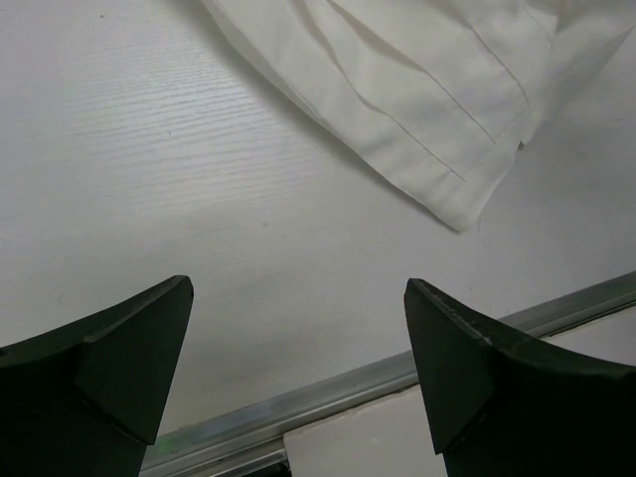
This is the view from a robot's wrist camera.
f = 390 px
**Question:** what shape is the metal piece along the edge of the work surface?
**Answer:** It's a long, straight strip.

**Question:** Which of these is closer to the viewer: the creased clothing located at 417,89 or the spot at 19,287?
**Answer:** the spot at 19,287

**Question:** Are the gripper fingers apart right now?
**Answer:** Yes, there's a clear gap between them.

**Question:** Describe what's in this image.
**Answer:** A creased off-white cloth lies on a pale surface edged by a metal strip, with two black gripper fingers in the lower corners.

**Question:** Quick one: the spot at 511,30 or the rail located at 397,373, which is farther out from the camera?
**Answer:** the rail located at 397,373

